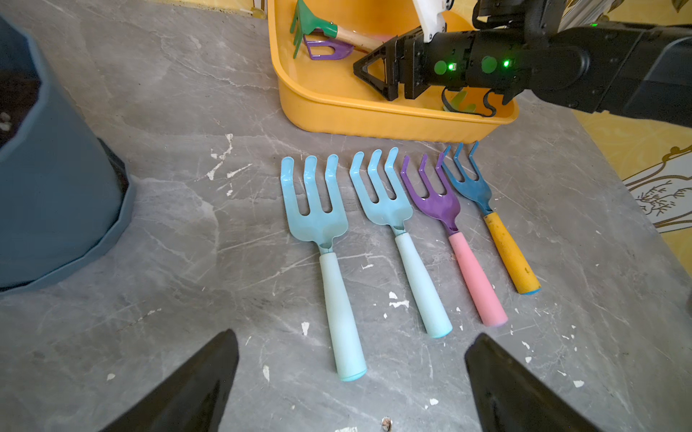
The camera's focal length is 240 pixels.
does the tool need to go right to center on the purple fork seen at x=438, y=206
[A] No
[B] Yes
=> [B]
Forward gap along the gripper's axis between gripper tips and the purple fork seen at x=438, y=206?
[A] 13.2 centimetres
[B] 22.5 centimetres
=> [B]
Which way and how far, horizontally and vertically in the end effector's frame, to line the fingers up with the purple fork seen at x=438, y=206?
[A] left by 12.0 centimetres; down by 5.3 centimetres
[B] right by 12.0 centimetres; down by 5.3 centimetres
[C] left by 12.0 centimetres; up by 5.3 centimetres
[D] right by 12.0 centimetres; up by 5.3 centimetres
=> [B]
